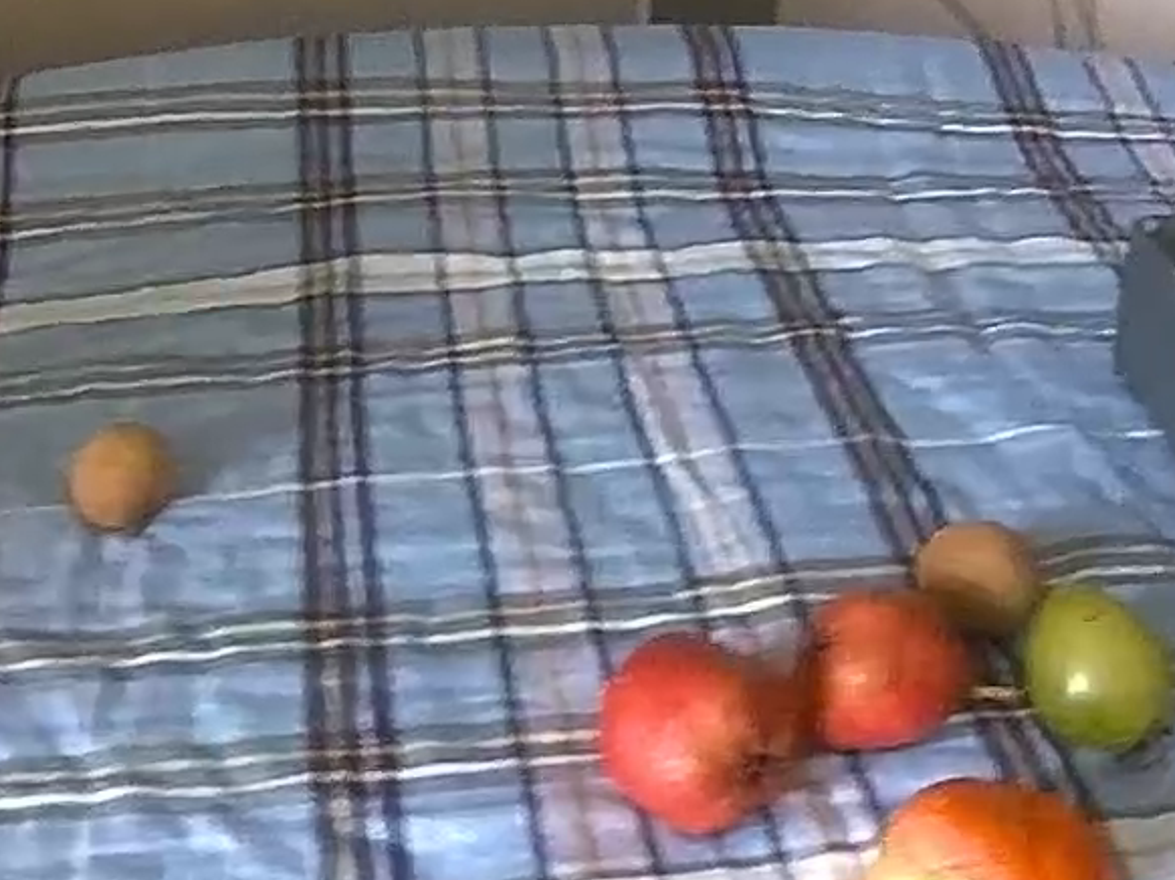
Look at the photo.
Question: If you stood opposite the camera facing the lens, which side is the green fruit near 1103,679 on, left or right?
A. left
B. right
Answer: A

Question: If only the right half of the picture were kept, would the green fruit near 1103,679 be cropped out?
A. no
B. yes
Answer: A

